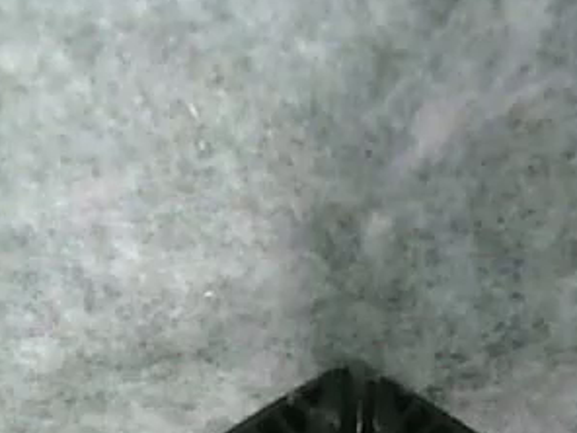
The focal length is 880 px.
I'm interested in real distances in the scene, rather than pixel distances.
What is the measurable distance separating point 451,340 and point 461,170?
2.3cm

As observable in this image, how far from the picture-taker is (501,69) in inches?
3.96

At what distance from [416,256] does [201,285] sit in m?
0.03

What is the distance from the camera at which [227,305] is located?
0.380 ft

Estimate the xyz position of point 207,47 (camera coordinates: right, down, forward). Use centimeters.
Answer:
(-0.9, -2.0, 10.6)

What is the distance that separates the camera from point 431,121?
10.4 cm

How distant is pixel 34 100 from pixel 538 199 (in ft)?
0.20

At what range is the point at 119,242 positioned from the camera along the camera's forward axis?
116mm

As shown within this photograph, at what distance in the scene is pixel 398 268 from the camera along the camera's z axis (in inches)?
4.34

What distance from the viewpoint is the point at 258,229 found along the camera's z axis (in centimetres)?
11.2

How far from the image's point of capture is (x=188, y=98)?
0.356 ft

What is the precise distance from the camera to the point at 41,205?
11.6 centimetres

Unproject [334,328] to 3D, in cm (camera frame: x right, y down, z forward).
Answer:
(0.6, 1.5, 11.4)

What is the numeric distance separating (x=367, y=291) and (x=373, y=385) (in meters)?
0.01

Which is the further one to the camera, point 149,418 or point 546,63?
point 149,418

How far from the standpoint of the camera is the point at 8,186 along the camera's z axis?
0.12 m

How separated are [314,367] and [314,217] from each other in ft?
0.07

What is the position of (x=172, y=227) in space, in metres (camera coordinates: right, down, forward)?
(-0.015, 0.001, 0.114)

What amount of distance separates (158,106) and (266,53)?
1.5 cm
